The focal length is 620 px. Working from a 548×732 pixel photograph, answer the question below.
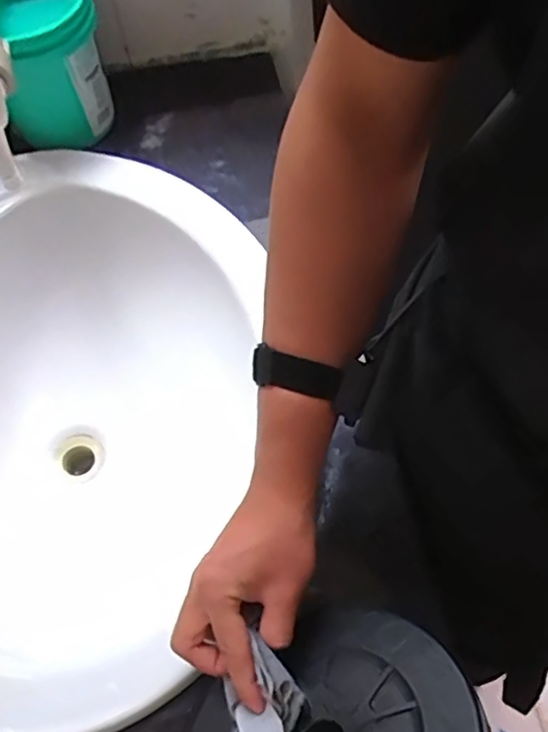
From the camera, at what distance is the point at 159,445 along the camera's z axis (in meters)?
0.72

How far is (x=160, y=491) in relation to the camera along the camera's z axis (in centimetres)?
70.1

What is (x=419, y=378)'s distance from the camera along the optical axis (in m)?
0.41

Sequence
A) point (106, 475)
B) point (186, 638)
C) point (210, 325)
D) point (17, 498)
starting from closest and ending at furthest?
point (186, 638) → point (17, 498) → point (106, 475) → point (210, 325)

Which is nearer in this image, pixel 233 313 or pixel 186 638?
pixel 186 638

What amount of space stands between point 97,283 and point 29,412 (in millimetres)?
155

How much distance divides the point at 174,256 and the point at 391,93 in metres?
0.42

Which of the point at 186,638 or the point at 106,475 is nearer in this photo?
the point at 186,638

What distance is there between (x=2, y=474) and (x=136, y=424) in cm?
15.5

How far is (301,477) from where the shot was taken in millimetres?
379

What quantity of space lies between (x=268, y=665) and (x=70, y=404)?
1.382ft

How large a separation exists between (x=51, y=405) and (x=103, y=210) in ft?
0.69

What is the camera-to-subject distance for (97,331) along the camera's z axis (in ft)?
2.31

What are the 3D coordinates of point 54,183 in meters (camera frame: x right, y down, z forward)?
(-0.220, -0.178, 0.675)

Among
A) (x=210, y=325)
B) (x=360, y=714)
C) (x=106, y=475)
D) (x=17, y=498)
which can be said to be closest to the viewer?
(x=360, y=714)

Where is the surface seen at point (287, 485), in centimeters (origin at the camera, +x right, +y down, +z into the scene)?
(0.8, 7.4, 37.6)

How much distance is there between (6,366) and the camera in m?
0.65

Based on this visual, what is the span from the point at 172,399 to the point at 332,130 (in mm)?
452

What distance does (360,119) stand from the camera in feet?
1.14

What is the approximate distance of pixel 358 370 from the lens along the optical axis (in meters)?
0.38

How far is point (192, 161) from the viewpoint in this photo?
70.0 cm

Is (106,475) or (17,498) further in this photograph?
(106,475)

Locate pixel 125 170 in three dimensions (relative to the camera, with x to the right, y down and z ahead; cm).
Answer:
(-15.2, -19.7, 68.8)
